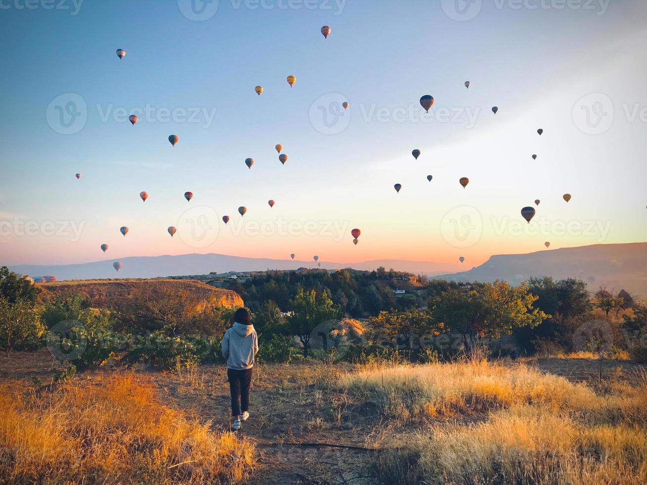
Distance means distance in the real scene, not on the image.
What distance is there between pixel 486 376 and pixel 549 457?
5.19 metres

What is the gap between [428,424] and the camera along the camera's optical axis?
7371 mm

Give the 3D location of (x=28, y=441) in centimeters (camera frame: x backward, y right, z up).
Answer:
(-516, -399, -269)

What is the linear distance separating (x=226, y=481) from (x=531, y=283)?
31603mm

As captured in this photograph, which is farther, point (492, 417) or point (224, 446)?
point (492, 417)

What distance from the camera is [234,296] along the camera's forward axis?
137 ft

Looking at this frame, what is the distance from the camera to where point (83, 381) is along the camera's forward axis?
925 centimetres

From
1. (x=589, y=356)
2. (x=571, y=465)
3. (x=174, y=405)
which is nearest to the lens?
(x=571, y=465)

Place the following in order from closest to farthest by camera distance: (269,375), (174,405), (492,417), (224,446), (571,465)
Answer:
(571,465) < (224,446) < (492,417) < (174,405) < (269,375)

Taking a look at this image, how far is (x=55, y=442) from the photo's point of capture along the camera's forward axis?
532cm

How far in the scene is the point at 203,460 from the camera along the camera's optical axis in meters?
5.54

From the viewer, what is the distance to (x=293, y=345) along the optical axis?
2075cm

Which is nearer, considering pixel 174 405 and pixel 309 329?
pixel 174 405

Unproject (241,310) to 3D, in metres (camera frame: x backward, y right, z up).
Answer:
(-7.61, -1.63, -1.36)

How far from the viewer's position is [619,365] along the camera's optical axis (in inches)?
573

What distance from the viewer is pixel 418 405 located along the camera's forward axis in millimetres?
8336

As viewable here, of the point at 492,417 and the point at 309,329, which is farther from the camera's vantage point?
the point at 309,329

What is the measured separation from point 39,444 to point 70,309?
18765 millimetres

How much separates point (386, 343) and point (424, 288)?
43571 mm

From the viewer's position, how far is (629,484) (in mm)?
4477

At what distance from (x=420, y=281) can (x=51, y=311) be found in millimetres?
58969

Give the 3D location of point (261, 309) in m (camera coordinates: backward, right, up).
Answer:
(-22.41, -3.66, -3.93)

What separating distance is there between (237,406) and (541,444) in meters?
5.09
